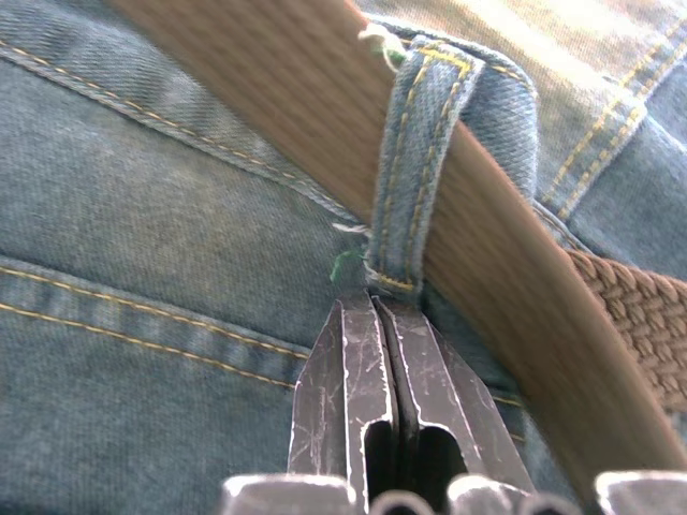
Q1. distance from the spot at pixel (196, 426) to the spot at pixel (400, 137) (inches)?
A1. 2.9 inches

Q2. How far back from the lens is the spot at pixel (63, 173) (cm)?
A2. 9.6 centimetres

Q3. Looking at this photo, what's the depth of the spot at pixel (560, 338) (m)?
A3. 0.081 metres

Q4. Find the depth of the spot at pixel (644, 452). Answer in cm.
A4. 7.9 centimetres

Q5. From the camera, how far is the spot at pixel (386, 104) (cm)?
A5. 8.3 centimetres

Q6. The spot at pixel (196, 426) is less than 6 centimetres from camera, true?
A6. no

